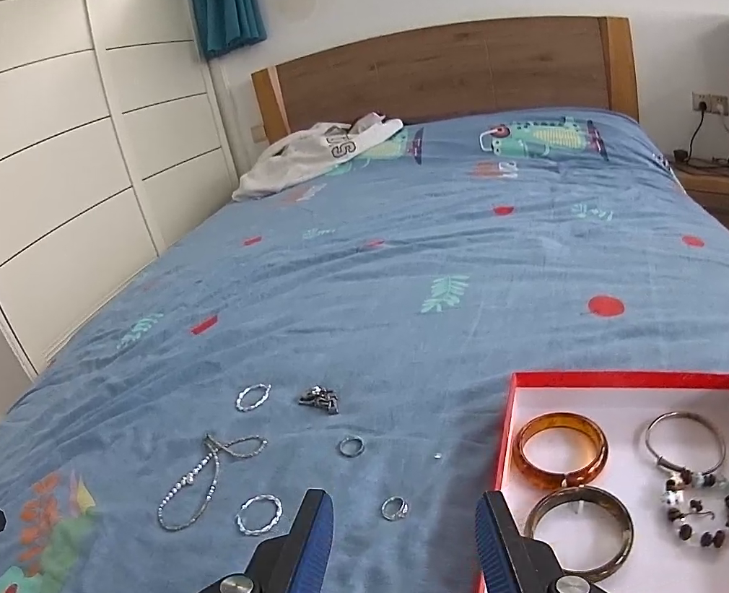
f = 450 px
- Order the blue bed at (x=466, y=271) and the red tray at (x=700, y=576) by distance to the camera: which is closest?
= red tray
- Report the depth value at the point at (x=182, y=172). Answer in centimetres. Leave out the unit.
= 179.4
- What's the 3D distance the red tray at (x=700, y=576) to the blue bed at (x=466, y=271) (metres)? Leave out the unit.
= 0.482
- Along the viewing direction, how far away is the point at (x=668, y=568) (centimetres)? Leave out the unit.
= 18.8
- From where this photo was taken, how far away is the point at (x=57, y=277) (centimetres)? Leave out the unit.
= 118.3
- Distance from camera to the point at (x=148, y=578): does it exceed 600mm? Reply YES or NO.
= NO
